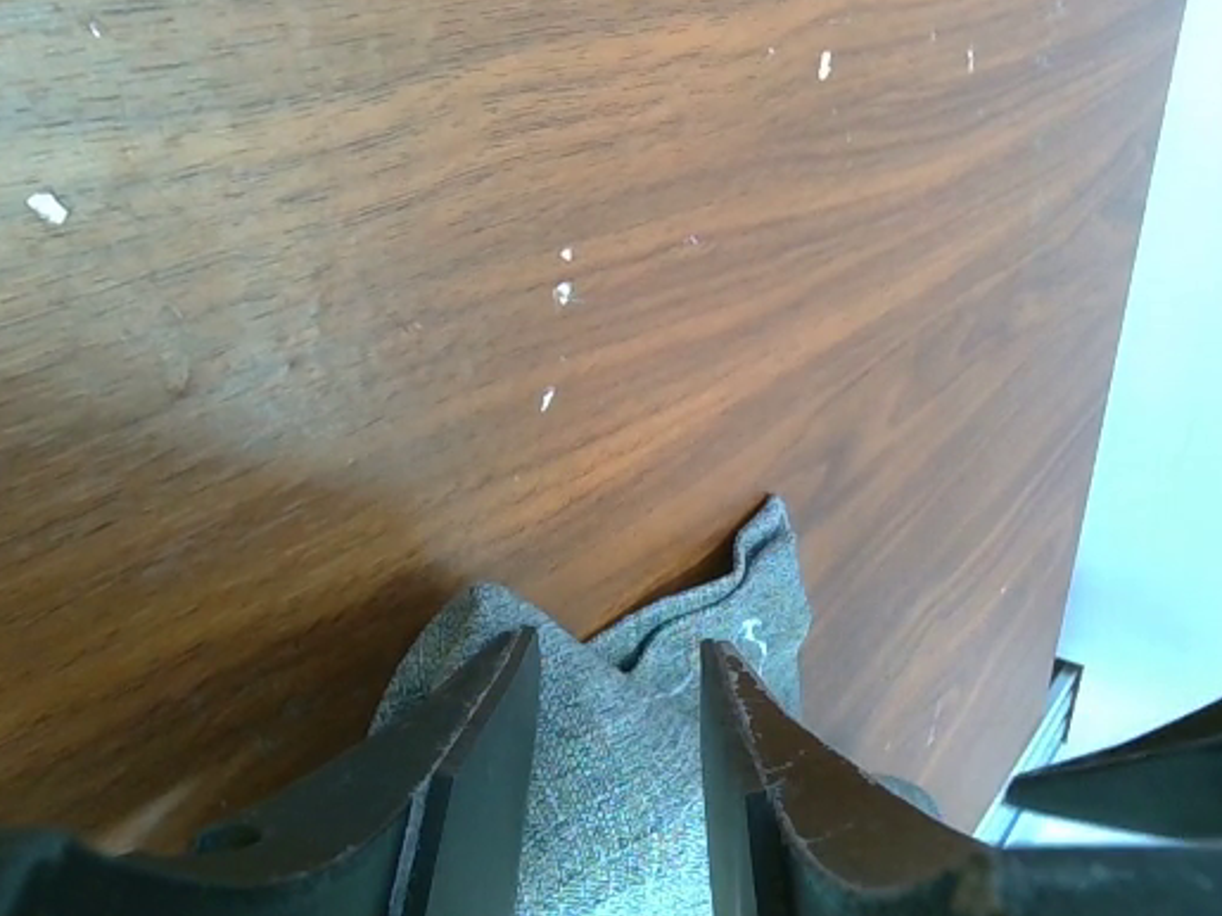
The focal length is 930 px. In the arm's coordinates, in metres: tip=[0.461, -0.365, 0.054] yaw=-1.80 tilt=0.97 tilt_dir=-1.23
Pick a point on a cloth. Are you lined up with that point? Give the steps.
Cloth: pixel (613, 895)
Where the gripper would land if it went straight down: (499, 599)
Error right in the picture ~ -0.005 m (measured in the arm's xy plane; from this camera angle, the point appears right of the landing spot)
Error up in the picture ~ -0.046 m
Picture right, in the arm's axes = (cos(yaw), sin(yaw)) = (cos(-1.80), sin(-1.80)) = (-0.227, -0.974)
Picture up, in the arm's axes = (-sin(yaw), cos(yaw)) = (0.974, -0.227)
Move = error right * picture right + error up * picture up = -0.005 * (-0.227, -0.974) + (-0.046) * (0.974, -0.227) = (-0.044, 0.015) m
New position = tip + move = (0.461, -0.365) + (-0.044, 0.015) = (0.417, -0.350) m
Length of the move = sqrt((-0.044)**2 + 0.015**2) = 0.046 m
Lined up (within 0.02 m)? 0.046 >= 0.02, so no
